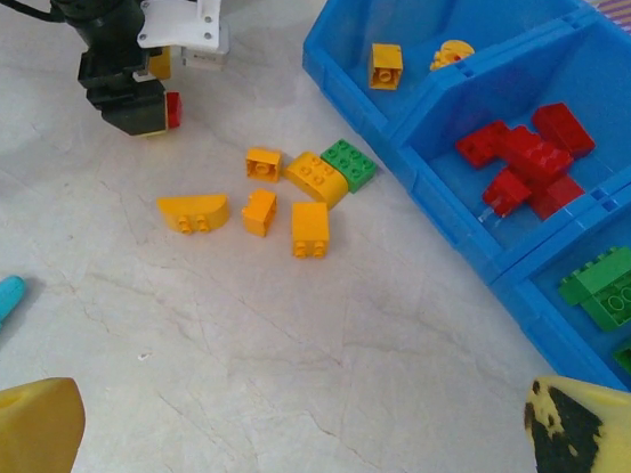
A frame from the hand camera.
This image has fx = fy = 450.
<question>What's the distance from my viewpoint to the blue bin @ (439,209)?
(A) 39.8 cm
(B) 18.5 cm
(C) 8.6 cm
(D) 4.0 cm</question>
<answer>(A) 39.8 cm</answer>
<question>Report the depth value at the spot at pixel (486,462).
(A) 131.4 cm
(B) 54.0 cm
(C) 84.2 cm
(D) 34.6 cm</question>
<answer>(D) 34.6 cm</answer>
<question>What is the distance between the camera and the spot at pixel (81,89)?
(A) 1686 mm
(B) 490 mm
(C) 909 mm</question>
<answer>(B) 490 mm</answer>
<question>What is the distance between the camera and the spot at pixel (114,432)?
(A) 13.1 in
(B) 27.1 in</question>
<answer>(A) 13.1 in</answer>
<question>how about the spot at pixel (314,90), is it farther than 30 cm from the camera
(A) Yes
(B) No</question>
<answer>(A) Yes</answer>
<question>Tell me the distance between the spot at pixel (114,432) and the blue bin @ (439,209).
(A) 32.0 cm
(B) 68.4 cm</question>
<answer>(A) 32.0 cm</answer>
